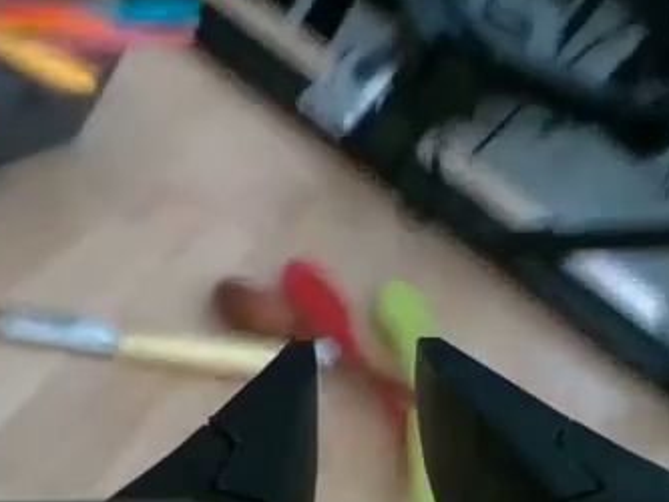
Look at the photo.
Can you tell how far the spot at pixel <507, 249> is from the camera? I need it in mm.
575 millimeters
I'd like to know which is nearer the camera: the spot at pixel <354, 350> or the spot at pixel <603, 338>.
The spot at pixel <354, 350>
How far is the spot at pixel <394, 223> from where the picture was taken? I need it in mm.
556 millimeters
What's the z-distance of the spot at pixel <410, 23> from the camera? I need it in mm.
546 millimeters
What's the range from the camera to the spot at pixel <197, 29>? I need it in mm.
578 millimeters
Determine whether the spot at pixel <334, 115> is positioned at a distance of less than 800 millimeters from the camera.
Yep
